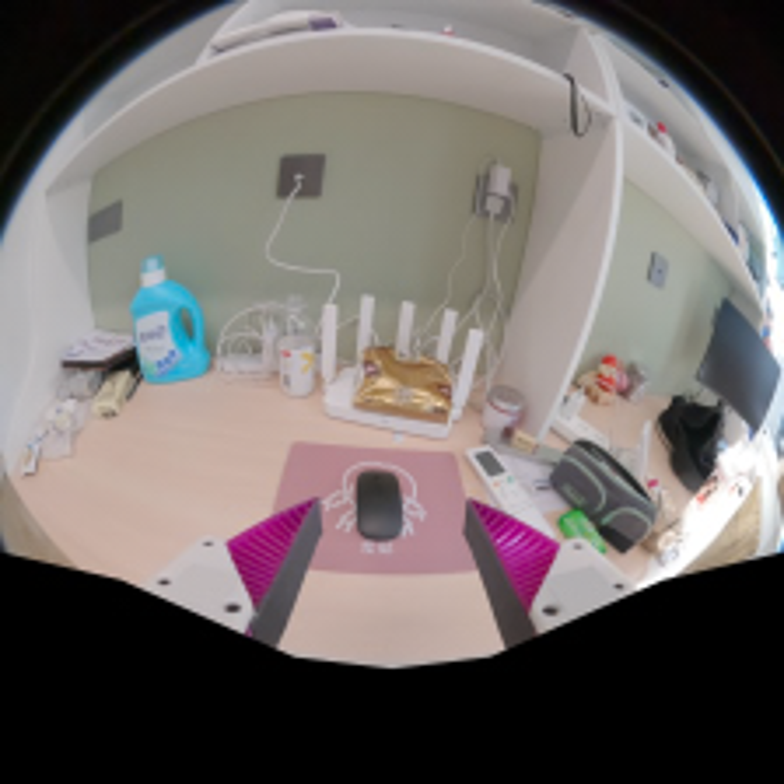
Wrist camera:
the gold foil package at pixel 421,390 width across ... 9 cm
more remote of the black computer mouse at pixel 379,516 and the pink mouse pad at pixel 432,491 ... The pink mouse pad
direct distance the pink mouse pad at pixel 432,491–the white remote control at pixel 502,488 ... 10 cm
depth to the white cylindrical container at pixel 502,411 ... 51 cm
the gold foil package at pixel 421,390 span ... 14 cm
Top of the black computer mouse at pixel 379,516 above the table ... 3 cm
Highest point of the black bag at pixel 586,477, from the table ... 10 cm
